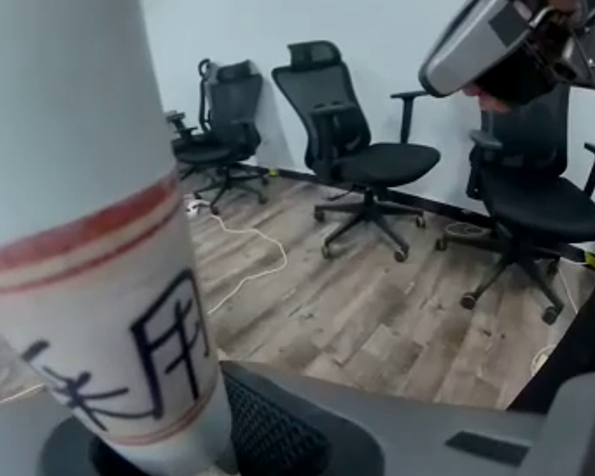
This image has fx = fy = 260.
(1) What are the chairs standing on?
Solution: A wood-look plank floor
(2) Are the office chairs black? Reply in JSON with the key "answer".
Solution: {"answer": "yes"}
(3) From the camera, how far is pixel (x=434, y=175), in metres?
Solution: I'd say 1.62 metres.
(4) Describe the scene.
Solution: Several black office chairs on wheels stand on a wood-look floor in front of a pale wall, with white cables lying on the floor. In the foreground on the left is a large white cylindrical object with red stripes and dark handwritten marks. Part of a gray and black device shows at the top right.
